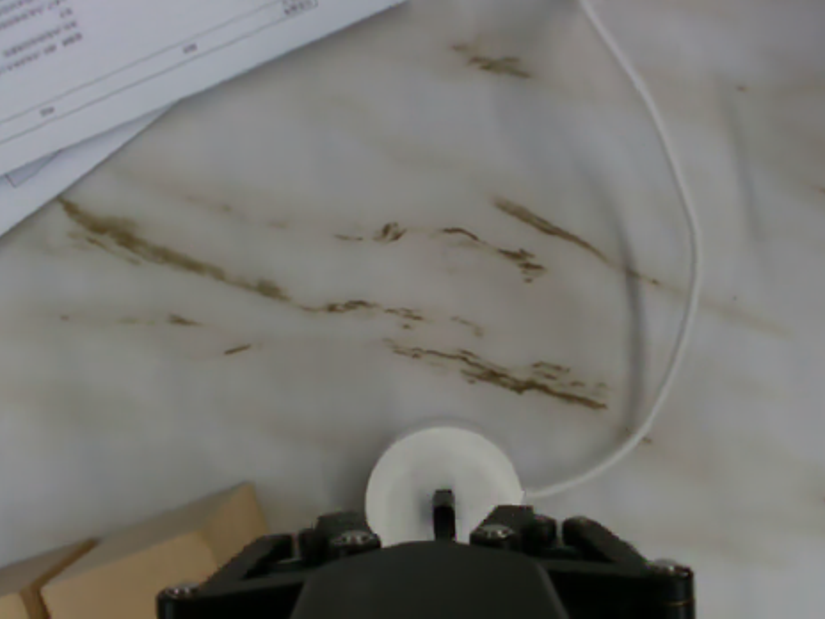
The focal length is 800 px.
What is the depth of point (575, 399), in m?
0.320
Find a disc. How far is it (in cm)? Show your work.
Position in the image: (445, 458)
Endpoints: (366, 489), (517, 478)
Size in pixels = √((517 - 366)² + (489 - 478)²) = 151 px
Actual size ≈ 5.8 cm
Distance = focal length × actual size / size in pixels = 800 × 5.8 / 151 = 30.7 cm
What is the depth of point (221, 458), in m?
0.325
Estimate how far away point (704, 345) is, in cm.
31.8
